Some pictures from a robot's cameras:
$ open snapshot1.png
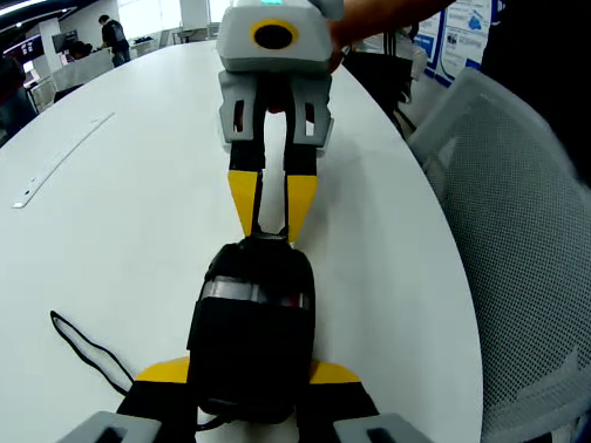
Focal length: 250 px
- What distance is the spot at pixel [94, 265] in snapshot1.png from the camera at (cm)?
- Depth: 16.0 cm.
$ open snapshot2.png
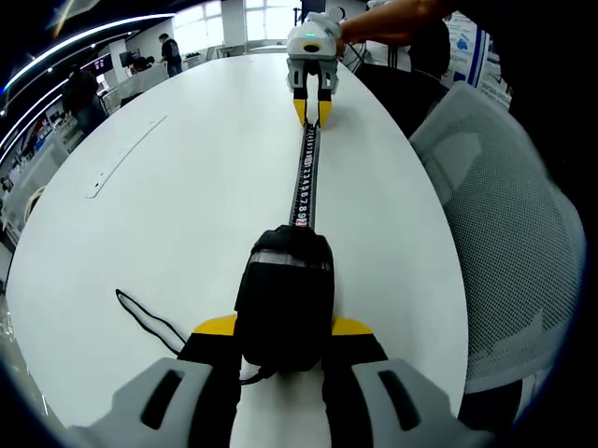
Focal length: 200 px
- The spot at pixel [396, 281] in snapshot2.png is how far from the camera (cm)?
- 16.2 cm from the camera.
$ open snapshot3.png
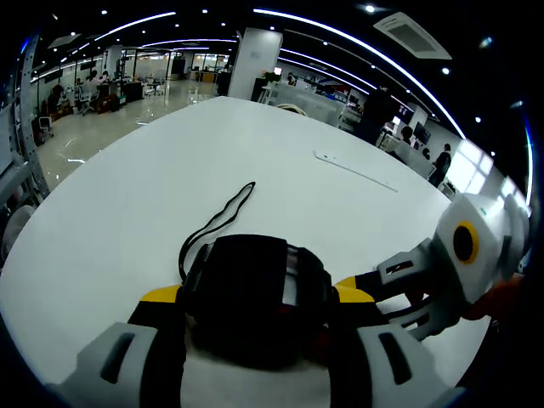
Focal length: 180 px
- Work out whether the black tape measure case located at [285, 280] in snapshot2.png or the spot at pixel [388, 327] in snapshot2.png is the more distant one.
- Probably the spot at pixel [388, 327] in snapshot2.png.
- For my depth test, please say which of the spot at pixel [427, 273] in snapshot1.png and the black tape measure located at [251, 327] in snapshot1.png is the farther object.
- the spot at pixel [427, 273] in snapshot1.png
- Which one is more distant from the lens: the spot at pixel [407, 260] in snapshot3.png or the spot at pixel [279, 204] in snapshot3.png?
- I'd go with the spot at pixel [279, 204] in snapshot3.png.
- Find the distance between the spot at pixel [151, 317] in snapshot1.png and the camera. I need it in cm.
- 14.3 cm from the camera.
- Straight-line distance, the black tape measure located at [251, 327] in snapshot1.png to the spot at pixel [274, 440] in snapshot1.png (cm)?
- I'd say 9.8 cm.
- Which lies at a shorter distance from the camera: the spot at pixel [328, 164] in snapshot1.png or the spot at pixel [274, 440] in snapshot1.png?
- Should be the spot at pixel [274, 440] in snapshot1.png.
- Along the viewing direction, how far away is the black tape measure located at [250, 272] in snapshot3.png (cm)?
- Looks like 7.4 cm.
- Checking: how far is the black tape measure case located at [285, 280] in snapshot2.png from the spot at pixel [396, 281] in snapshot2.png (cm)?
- roughly 13.7 cm
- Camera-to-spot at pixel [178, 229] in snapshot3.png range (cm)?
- About 17.0 cm.
